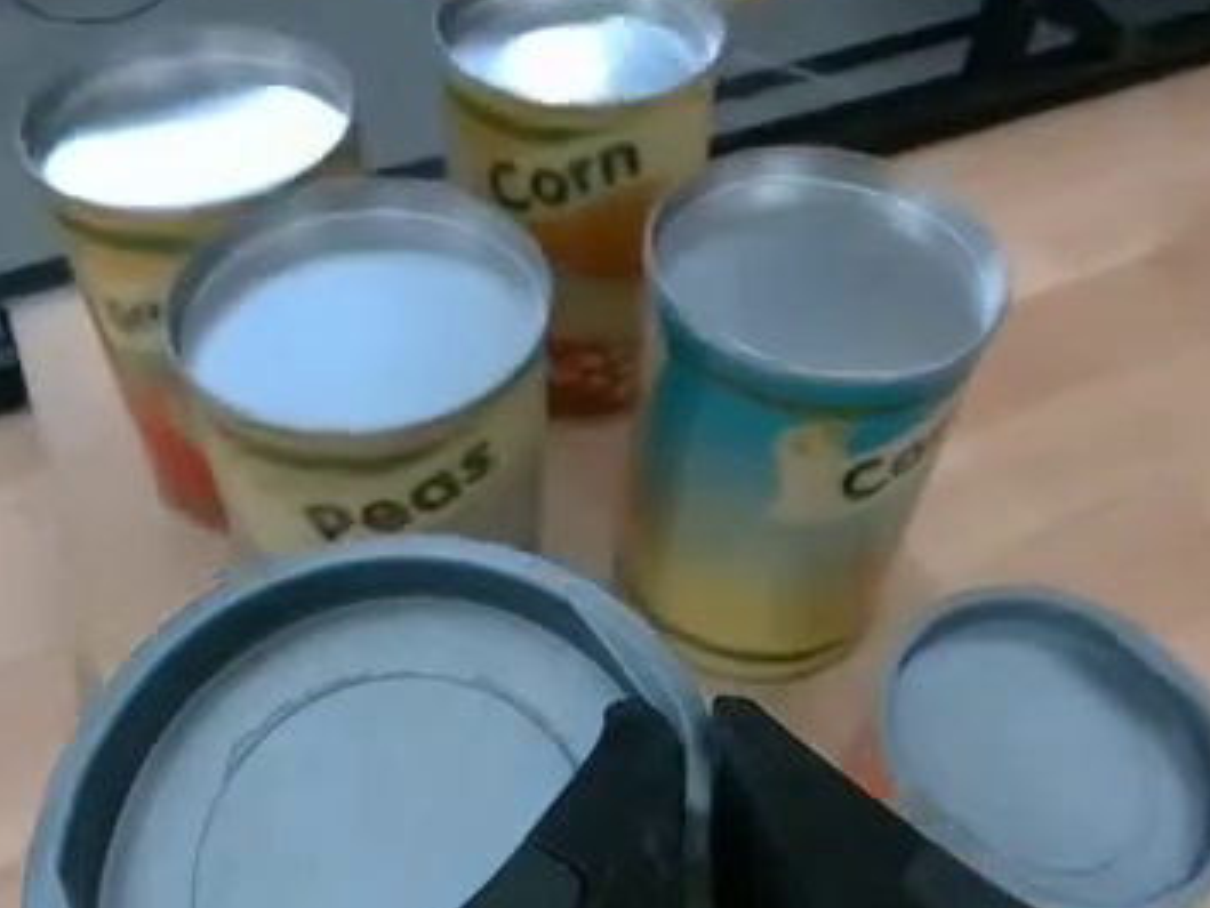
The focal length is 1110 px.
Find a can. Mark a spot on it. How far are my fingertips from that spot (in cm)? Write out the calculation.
Where the fingertips would meet: at (682, 743), depth ≈ 11.0 cm
Can: at (831, 282), depth ≈ 21.1 cm
Forward = object depth - fingertip depth = 21.1 - 11.0 = 10.1 cm
Right of the fingertips ≈ 3.8 cm
Down from the fingertips ≈ -7.0 cm
Total distance = √(forward² + right² + down²) = √(10.1² + 3.8² + (-7.0)²) = 12.9 cm
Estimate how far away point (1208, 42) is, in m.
0.563
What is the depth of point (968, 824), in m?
0.196
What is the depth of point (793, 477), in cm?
21.5
